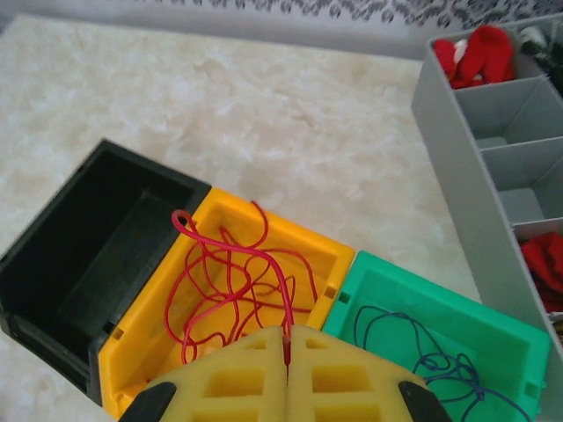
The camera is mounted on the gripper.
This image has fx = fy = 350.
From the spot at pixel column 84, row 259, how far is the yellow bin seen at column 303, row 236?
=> I'd say 22.2 cm.
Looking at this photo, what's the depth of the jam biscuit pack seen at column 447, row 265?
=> I can't tell, because I don't see any jam biscuit pack.
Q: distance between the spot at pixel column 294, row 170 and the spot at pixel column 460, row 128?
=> 15.7 cm or so.
